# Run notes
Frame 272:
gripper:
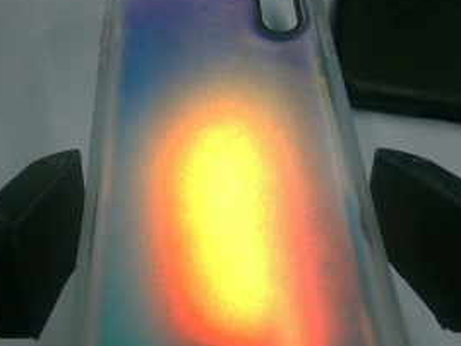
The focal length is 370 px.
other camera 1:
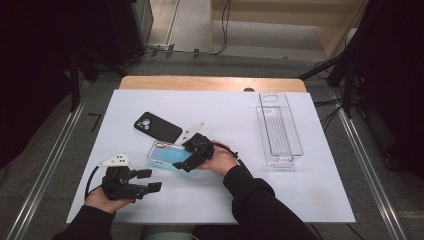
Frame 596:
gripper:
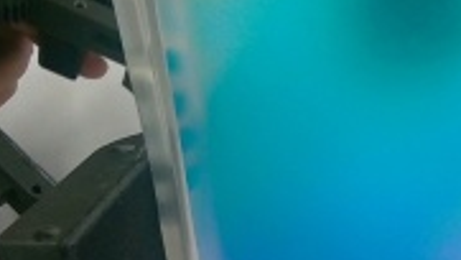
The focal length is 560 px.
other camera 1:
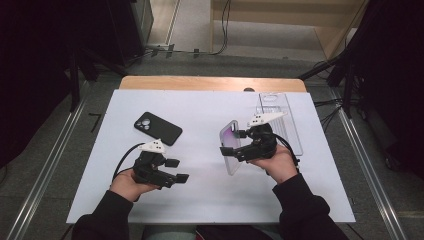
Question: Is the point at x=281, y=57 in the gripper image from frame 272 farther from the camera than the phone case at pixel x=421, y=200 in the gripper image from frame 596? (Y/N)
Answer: Y

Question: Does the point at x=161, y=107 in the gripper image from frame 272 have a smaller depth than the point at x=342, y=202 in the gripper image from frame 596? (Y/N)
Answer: N

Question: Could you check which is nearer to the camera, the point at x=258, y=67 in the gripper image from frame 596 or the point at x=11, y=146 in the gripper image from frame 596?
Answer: point at x=258, y=67 in the gripper image from frame 596

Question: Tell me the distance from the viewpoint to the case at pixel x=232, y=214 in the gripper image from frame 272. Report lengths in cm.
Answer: 8.9

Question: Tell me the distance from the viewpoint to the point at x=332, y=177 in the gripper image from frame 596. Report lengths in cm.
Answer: 7.7

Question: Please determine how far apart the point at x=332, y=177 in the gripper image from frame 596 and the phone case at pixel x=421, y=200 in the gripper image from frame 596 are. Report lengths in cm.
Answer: 1.3

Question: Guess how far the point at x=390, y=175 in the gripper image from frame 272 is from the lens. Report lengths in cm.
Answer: 9.1

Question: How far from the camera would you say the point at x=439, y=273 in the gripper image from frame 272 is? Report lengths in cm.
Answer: 7.8

